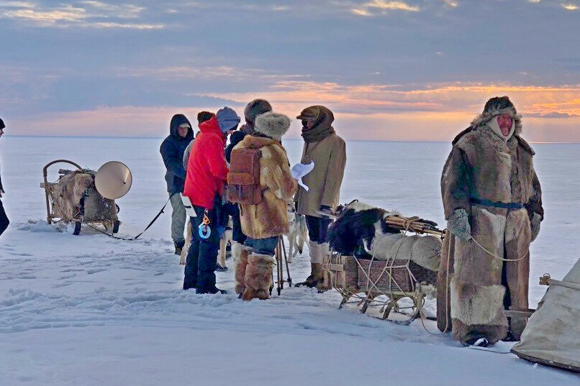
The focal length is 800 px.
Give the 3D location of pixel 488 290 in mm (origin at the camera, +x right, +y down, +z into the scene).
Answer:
(1452, 717, 5878)

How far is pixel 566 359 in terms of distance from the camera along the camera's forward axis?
16.6ft

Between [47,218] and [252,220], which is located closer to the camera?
[252,220]

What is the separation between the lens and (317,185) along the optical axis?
801 cm

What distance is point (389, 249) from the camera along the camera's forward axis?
660 centimetres

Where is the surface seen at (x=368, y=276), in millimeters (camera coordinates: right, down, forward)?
(653, 698, 6713)

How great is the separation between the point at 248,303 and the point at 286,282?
1.45 metres

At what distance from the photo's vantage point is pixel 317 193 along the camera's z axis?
26.3 feet

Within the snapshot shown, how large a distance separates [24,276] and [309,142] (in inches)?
141

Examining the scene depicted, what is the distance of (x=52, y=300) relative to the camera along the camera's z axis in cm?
733

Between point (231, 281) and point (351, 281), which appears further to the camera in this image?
point (231, 281)

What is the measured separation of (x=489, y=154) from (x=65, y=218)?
8883 millimetres

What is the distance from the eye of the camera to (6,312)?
6835 millimetres

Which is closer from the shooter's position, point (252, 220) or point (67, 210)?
point (252, 220)

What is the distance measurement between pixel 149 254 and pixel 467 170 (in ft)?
18.7

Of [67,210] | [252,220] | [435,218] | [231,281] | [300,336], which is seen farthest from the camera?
[435,218]

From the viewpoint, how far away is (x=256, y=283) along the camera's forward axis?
282 inches

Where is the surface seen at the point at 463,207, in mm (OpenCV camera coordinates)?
(1262, 104, 5822)

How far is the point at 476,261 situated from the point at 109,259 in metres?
5.60

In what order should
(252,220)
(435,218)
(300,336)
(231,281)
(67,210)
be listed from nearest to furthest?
(300,336) → (252,220) → (231,281) → (67,210) → (435,218)

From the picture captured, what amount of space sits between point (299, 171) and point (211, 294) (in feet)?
4.56

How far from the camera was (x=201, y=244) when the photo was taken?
740 cm

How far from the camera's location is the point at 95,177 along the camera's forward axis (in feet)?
41.8
